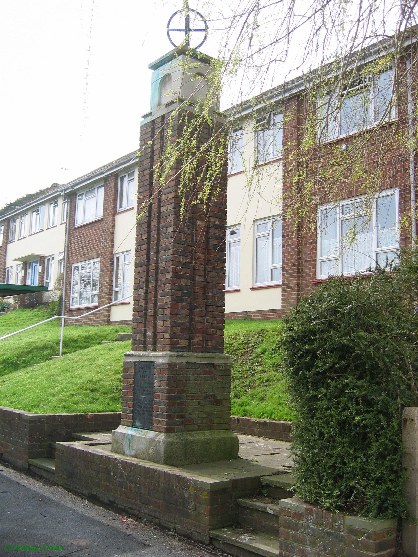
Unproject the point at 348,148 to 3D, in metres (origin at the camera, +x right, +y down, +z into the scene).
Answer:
(1.54, -1.43, 5.89)

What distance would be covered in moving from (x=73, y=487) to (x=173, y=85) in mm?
5515

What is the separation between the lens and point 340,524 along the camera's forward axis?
4027 millimetres

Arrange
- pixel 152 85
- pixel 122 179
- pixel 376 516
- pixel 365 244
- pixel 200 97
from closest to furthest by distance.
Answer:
1. pixel 376 516
2. pixel 200 97
3. pixel 152 85
4. pixel 365 244
5. pixel 122 179

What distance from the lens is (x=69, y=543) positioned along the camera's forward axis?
17.1ft

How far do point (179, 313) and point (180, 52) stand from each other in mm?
3528

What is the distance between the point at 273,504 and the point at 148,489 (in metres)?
1.47

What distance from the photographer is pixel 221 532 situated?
514cm

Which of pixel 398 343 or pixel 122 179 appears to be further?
pixel 122 179

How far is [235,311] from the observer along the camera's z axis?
16078 millimetres

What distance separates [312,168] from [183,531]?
13.3 feet

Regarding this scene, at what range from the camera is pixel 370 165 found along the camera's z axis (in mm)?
12172

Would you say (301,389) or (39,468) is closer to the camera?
(301,389)

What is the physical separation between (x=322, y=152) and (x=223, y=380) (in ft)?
10.7

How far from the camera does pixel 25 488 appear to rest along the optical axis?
736cm

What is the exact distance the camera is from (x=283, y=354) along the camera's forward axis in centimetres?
481

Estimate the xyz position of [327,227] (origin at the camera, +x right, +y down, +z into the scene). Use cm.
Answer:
(302, -130, 1365)

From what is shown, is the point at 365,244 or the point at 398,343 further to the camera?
the point at 365,244

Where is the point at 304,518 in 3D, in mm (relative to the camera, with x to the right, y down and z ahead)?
(761, 1920, 4285)

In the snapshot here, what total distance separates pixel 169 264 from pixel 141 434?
6.92 feet

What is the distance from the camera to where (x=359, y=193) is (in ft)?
39.3

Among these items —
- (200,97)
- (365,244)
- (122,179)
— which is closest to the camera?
(200,97)

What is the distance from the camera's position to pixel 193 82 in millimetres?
7172
